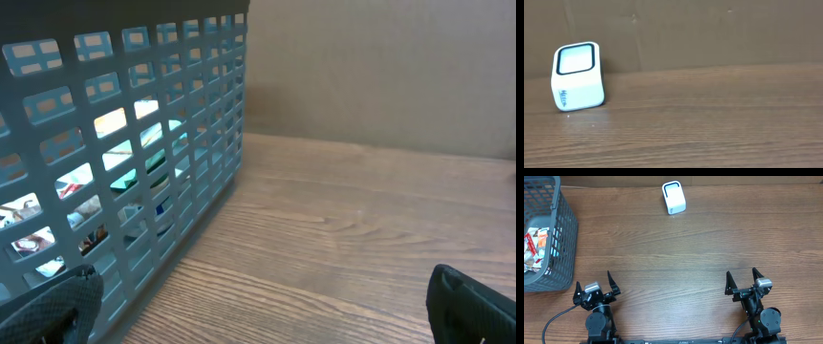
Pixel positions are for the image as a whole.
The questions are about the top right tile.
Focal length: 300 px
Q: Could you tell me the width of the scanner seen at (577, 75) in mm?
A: 89 millimeters
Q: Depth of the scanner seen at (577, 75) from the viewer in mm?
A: 515 millimeters
